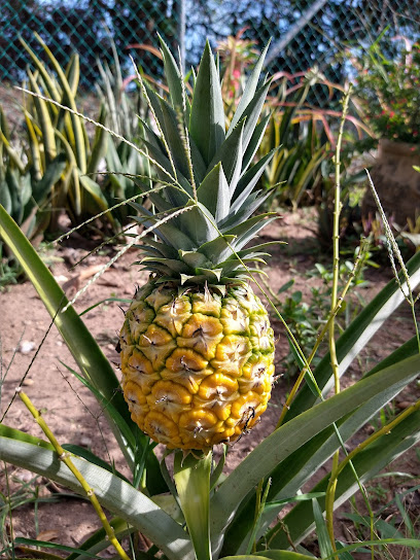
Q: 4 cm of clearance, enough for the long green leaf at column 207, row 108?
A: yes
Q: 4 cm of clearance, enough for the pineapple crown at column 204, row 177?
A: no
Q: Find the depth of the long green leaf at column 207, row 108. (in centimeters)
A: Looks like 54.7 cm.
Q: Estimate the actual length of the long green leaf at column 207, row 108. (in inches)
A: Approximately 3.7 in.
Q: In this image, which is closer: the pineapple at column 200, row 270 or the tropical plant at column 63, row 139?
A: It looks like the pineapple is nearer.
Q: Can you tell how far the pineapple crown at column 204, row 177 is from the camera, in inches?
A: Roughly 22.1 in.
